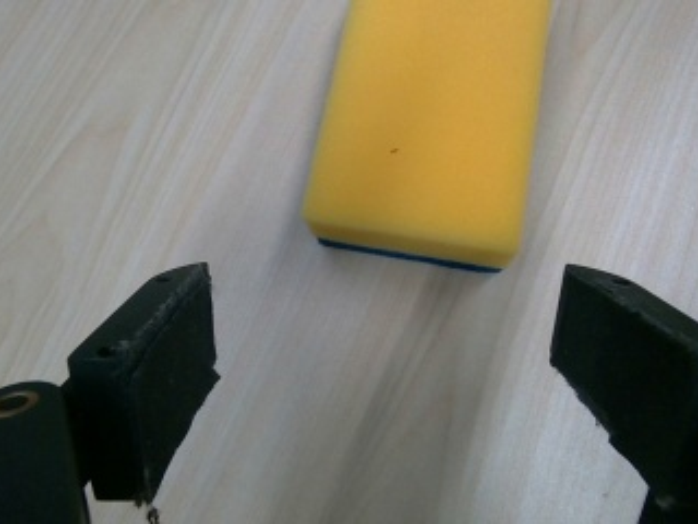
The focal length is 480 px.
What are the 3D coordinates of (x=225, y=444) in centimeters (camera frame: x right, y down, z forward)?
(-4.6, 6.7, 17.4)

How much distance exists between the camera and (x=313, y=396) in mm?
173

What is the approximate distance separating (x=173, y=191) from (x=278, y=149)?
48 millimetres

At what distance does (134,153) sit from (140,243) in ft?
0.137

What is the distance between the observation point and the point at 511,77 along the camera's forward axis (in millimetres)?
153

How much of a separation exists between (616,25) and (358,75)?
0.113m

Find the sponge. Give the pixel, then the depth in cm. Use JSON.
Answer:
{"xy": [432, 125], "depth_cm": 15.3}

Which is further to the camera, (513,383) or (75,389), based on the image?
(513,383)

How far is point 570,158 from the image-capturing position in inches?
7.12

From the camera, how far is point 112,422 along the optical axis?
0.066m

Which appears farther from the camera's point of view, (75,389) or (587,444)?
(587,444)

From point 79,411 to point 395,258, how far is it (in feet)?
0.426

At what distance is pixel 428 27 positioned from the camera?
0.161 m

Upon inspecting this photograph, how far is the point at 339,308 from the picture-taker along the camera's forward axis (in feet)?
0.589

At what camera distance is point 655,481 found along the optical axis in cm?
7.2

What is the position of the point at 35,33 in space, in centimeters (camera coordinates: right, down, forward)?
(-15.4, -11.2, 22.9)

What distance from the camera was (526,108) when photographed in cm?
15.1

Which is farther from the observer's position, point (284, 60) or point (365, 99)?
point (284, 60)
